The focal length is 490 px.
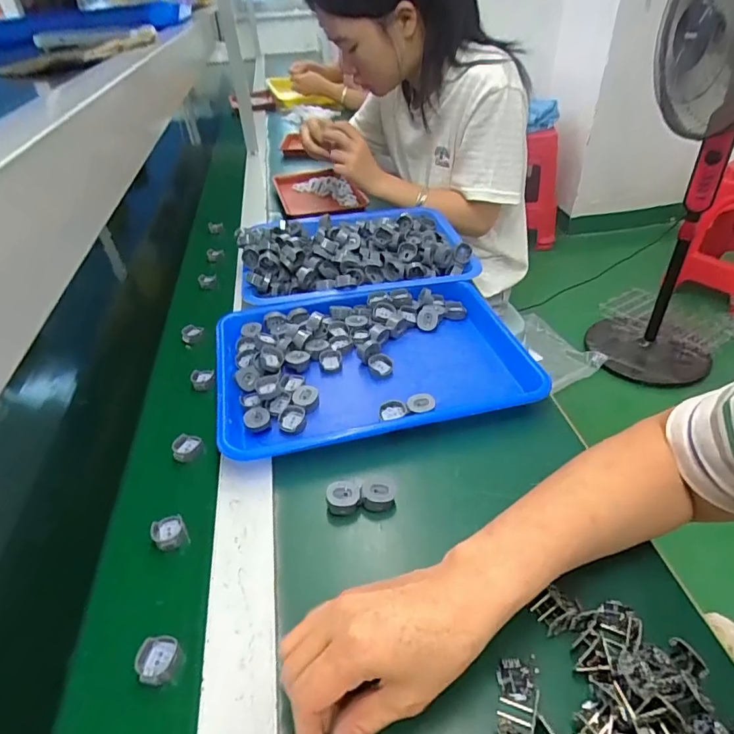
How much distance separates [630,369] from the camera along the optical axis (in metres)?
1.586

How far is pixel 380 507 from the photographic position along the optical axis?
411mm

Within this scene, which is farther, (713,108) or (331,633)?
(713,108)

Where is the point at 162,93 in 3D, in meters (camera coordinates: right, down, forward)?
(-0.491, -0.656, 1.168)

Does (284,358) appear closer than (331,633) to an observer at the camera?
No

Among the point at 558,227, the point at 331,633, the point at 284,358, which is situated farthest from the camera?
the point at 558,227

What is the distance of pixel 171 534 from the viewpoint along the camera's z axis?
0.412m

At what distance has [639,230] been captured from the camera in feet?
7.602

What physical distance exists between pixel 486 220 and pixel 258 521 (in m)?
0.658

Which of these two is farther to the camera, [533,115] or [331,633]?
[533,115]

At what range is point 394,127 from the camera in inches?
37.84

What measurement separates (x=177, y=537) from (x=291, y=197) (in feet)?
2.630

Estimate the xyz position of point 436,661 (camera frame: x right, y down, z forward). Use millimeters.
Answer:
(38, 160, 264)

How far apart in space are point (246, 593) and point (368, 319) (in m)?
0.344

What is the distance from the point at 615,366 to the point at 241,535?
151.3 centimetres

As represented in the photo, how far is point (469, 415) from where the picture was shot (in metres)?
0.469

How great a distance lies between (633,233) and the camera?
7.665ft

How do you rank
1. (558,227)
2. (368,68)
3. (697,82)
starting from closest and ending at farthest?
(368,68) < (697,82) < (558,227)

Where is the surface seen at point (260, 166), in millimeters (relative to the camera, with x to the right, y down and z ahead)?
(-269, -507, 1230)

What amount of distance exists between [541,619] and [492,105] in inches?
28.13

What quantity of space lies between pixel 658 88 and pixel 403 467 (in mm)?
1158

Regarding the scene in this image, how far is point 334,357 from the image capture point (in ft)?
1.834

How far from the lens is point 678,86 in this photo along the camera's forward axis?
3.594 ft
